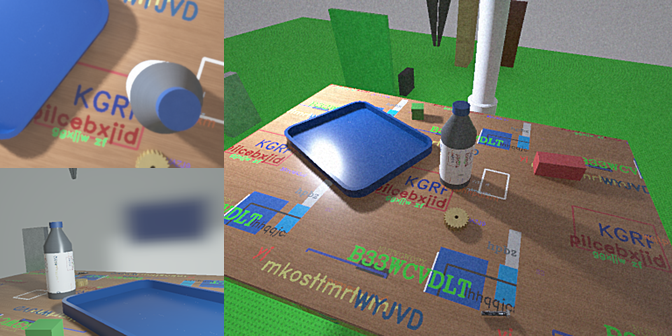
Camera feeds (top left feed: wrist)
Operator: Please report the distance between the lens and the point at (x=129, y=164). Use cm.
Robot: 37.4
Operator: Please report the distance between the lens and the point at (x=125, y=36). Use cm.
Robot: 35.7
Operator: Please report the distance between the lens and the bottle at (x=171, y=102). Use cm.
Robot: 19.2
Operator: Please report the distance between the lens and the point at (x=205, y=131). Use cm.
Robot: 36.7
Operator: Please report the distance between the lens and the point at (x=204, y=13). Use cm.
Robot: 35.2
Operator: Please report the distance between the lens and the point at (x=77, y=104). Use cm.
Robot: 36.7
